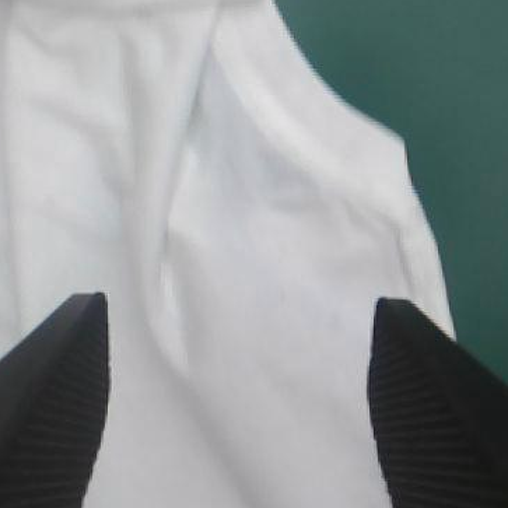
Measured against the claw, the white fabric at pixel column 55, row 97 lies left.
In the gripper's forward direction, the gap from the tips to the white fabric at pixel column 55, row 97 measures 5 inches.
